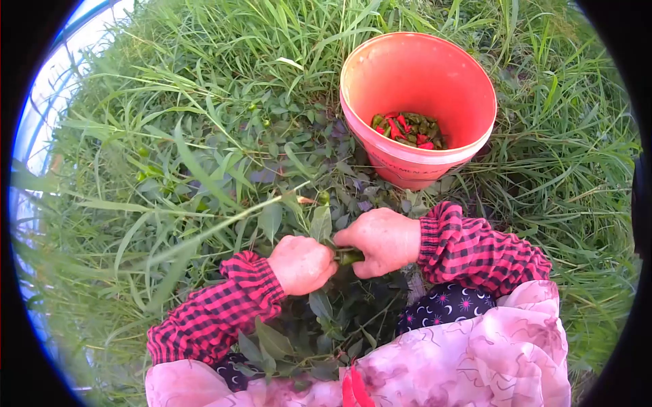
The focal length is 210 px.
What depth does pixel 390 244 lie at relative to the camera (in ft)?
0.742

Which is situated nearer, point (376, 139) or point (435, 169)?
point (376, 139)

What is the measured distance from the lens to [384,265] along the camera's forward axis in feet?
0.759

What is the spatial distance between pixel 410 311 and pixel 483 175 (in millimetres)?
500

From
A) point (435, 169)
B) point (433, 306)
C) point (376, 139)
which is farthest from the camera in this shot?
point (435, 169)

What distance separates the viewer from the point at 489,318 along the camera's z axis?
0.453 feet

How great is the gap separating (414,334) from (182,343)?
11.22 inches

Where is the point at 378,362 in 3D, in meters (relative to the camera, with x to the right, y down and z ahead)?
(0.058, 0.184, 0.189)

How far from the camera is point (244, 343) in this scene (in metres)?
0.183

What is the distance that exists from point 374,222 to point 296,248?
107 mm

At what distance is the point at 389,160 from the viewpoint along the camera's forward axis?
1.364ft

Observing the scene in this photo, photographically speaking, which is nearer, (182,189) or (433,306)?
(433,306)

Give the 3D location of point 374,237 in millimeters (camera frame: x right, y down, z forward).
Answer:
(52, 37, 234)

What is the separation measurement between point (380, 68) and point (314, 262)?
1.553ft

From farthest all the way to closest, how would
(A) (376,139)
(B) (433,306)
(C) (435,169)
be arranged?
(C) (435,169) > (A) (376,139) > (B) (433,306)

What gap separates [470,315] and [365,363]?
0.139 meters

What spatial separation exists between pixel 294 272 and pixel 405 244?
0.137 meters

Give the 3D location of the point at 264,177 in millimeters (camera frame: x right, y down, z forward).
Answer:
(-193, -84, 601)

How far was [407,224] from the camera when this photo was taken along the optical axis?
0.234 meters

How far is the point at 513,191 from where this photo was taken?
498 mm

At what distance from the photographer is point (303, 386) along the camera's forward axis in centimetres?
17.4

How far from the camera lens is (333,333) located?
24.4cm
